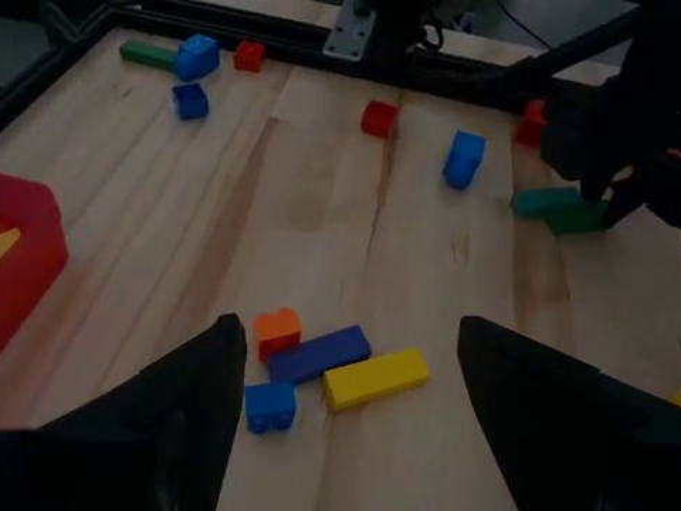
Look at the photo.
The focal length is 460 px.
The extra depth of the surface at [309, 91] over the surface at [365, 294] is 6.7 inches.
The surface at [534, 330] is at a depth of 15.5 inches.
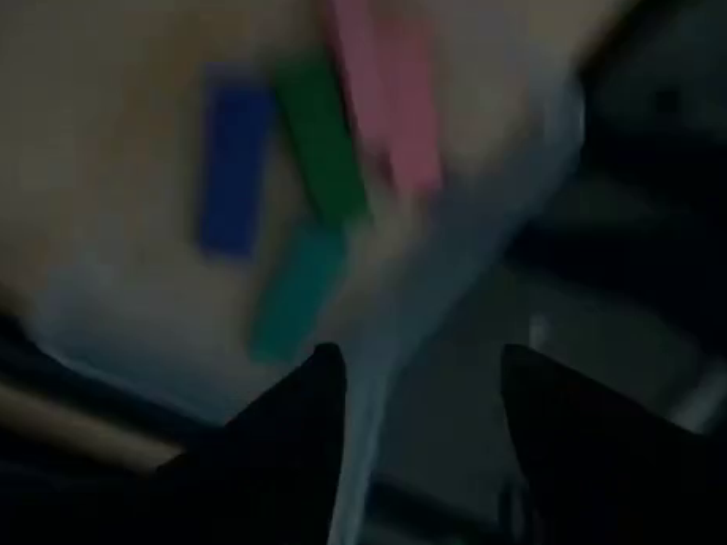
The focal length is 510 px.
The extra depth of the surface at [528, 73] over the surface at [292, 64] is 1.6 inches.
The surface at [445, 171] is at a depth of 10.2 inches.
